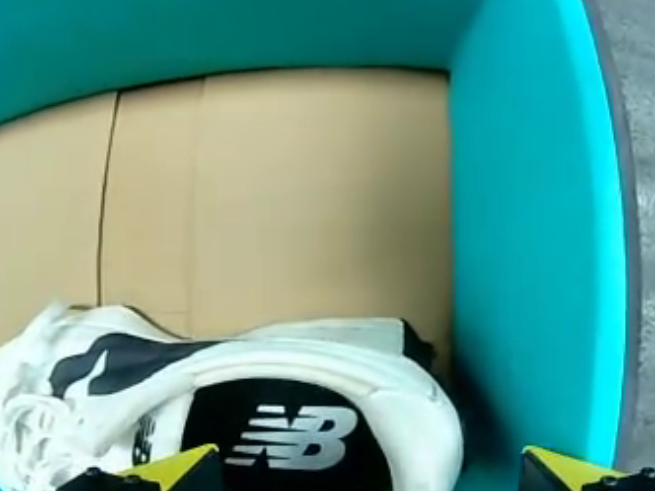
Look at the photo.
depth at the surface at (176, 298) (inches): 8.7
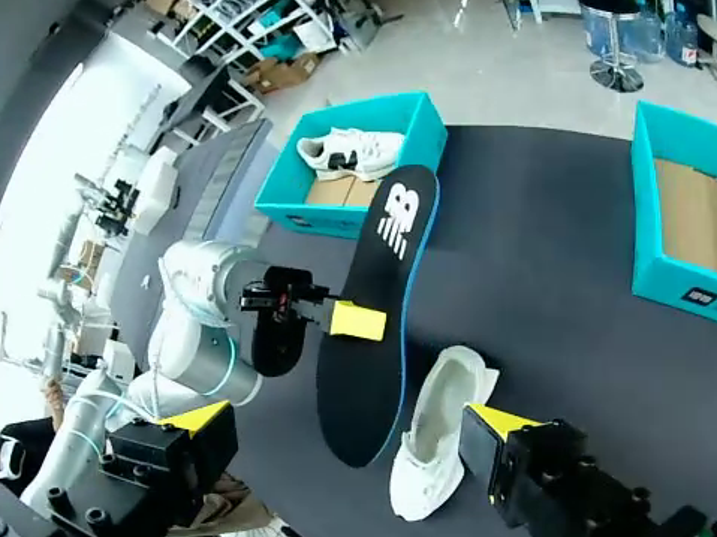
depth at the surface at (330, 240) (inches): 29.1
